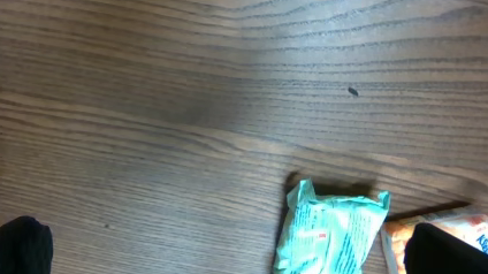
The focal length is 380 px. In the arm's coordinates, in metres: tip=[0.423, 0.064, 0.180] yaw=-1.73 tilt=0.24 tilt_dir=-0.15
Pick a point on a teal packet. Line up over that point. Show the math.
Teal packet: at (332, 222)
Going straight down, the gripper lands at: (224, 101)
Error right in the picture ~ 0.078 m
Error up in the picture ~ -0.084 m
Picture right, in the arm's axes = (cos(yaw), sin(yaw)) = (cos(-1.73), sin(-1.73)) = (-0.159, -0.987)
Picture up, in the arm's axes = (-sin(yaw), cos(yaw)) = (0.987, -0.159)
Move = error right * picture right + error up * picture up = 0.078 * (-0.159, -0.987) + (-0.084) * (0.987, -0.159) = (-0.095, -0.064) m
New position = tip + move = (0.423, 0.064) + (-0.095, -0.064) = (0.328, 0.000) m
Length of the move = sqrt((-0.095)**2 + (-0.064)**2) = 0.115 m
Already lined up (within 0.02 m)? 0.115 >= 0.02, so no
